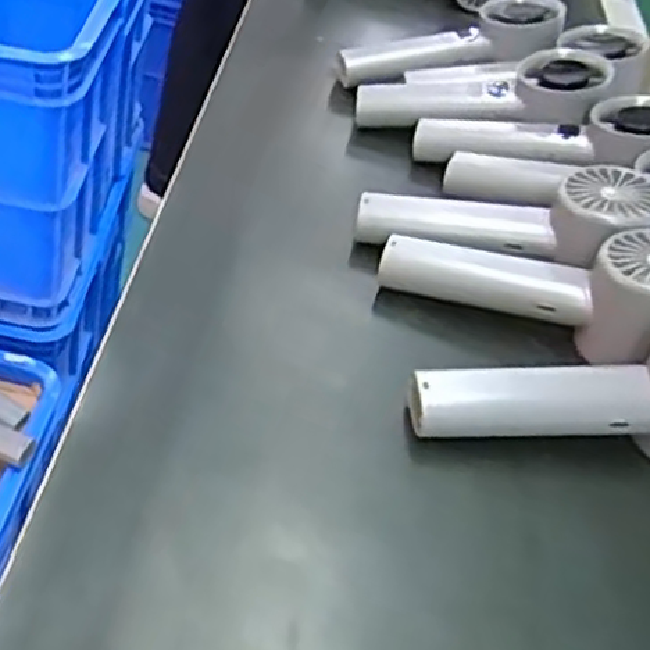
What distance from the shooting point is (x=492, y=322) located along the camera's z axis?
0.498 meters

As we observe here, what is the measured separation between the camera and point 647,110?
1.922 feet

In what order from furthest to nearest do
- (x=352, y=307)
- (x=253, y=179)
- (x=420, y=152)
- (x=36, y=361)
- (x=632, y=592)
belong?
(x=36, y=361), (x=253, y=179), (x=420, y=152), (x=352, y=307), (x=632, y=592)

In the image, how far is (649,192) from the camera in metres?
0.510

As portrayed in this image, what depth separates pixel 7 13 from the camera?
1178 millimetres

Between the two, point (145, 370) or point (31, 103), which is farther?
point (31, 103)

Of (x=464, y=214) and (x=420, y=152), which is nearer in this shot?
(x=464, y=214)

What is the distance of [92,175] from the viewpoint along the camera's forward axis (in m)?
1.010

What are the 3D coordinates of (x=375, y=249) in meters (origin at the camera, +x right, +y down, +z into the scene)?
(0.027, -0.044, 0.526)

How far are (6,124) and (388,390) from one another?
1.730ft

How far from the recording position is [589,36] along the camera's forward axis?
661 millimetres

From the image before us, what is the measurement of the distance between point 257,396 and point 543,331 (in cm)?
16.0

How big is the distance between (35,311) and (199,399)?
60.7cm

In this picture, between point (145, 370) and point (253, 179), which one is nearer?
point (145, 370)

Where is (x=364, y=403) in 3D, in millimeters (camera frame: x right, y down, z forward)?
(17, 37, 444)

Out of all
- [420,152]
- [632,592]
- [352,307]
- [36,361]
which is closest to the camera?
[632,592]

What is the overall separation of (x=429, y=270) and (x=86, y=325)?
78.0 centimetres

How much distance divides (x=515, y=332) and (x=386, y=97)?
0.708 ft

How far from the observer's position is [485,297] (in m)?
0.495

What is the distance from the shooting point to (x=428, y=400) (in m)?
0.422

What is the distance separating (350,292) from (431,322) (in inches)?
1.97

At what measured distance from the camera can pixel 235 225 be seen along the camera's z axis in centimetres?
68.5

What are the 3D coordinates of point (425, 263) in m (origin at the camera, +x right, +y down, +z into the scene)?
(0.052, -0.034, 0.500)
